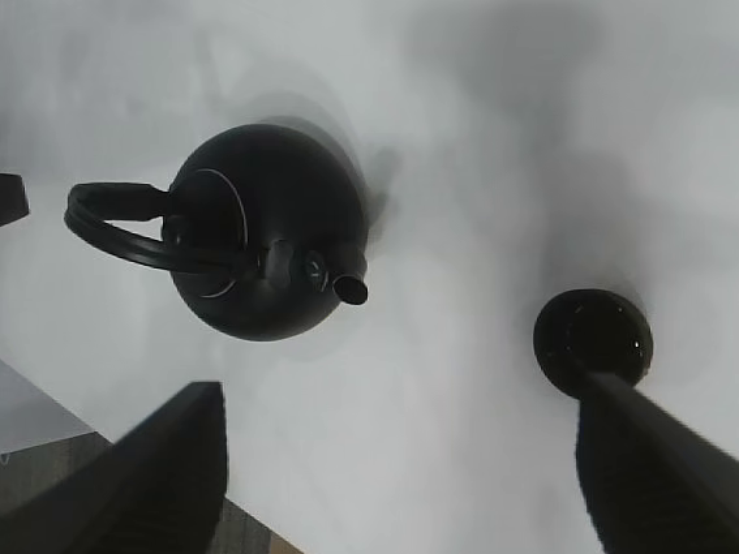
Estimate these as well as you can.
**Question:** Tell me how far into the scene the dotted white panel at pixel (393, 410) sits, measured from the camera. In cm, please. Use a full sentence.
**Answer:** I don't see any dotted white panel in this image.

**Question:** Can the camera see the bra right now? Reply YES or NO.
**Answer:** NO.

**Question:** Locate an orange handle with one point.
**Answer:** I can't tell, because I don't see any orange handle.

